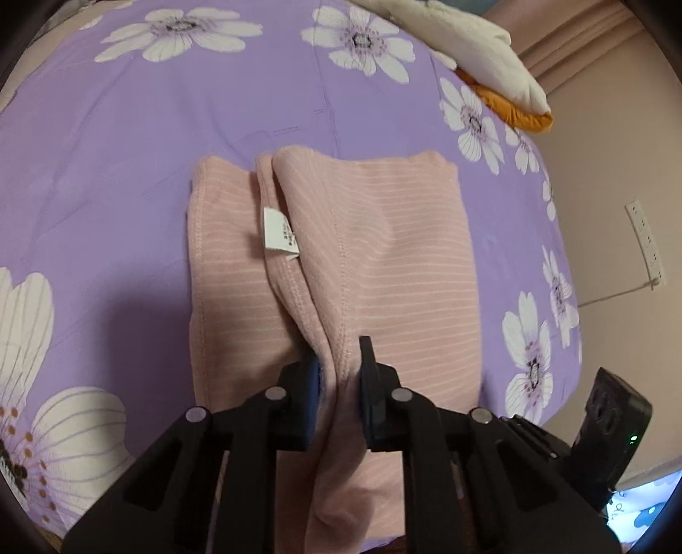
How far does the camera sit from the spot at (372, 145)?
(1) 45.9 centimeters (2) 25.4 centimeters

2

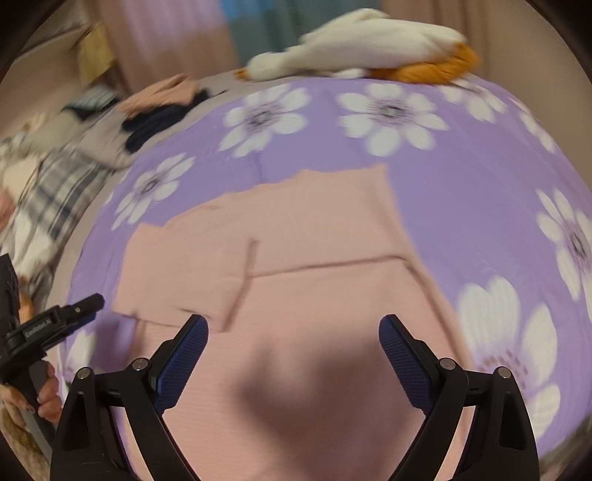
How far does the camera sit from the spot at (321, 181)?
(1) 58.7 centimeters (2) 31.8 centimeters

2

